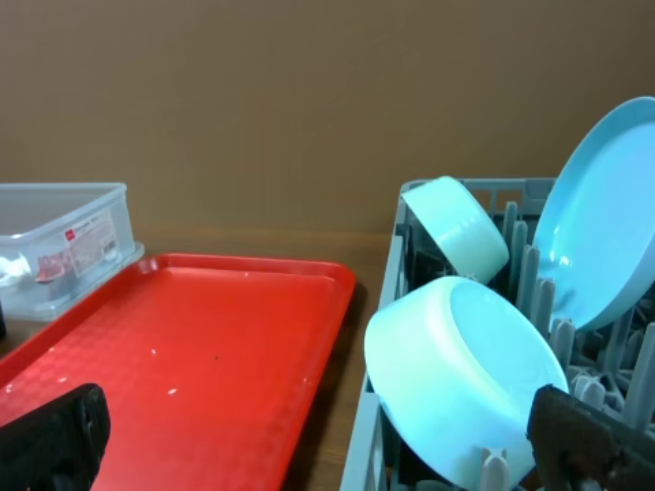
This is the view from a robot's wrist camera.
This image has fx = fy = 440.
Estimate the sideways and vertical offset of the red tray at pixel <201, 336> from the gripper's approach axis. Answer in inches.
To center the red tray at pixel <201, 336> on the tool axis, the gripper moves 5 inches to the left and 8 inches down.

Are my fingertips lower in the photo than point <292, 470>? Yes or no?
No.

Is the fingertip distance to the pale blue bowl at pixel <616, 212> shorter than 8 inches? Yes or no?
no

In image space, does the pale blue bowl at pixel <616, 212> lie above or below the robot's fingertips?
The pale blue bowl at pixel <616, 212> appears above the robot's fingertips in the image.

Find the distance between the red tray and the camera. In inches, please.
Roughly 17 inches.

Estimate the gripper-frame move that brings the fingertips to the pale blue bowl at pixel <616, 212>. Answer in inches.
The gripper should go 9 inches to the right, 2 inches down and 10 inches forward.

